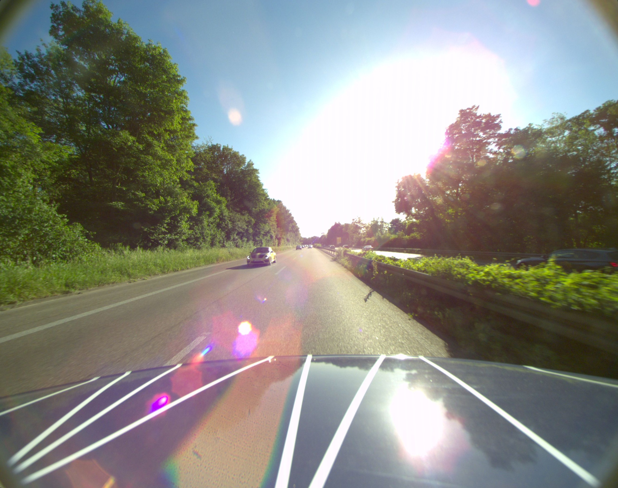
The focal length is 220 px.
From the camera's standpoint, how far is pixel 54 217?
10048mm

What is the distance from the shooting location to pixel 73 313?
233 inches

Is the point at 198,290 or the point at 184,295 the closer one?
the point at 184,295

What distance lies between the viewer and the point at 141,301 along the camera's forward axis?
7139mm

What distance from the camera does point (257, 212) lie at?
43596mm

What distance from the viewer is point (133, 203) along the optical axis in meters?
20.9

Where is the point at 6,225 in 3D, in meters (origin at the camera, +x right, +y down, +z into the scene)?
(-12.48, -0.86, 8.92)

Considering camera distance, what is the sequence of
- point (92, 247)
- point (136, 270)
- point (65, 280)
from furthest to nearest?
point (92, 247), point (136, 270), point (65, 280)

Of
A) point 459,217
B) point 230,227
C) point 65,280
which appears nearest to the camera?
point 65,280

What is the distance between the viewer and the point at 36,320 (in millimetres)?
5420

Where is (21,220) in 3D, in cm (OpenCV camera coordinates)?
(-1244, -112, 935)

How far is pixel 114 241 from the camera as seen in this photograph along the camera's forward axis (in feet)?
53.8

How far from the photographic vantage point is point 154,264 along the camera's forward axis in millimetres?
12578

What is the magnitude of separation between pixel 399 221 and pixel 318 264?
230 feet

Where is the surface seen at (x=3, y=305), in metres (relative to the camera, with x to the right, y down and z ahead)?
(-8.62, 1.65, 6.10)

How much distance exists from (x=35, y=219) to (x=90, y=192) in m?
13.0

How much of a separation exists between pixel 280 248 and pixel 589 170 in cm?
5301

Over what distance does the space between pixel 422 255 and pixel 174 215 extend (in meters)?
29.8

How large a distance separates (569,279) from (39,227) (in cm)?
2374

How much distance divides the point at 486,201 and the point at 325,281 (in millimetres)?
20420

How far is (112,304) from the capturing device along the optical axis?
6.82 meters

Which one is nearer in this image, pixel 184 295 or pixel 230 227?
pixel 184 295

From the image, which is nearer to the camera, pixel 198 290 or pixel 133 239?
pixel 198 290
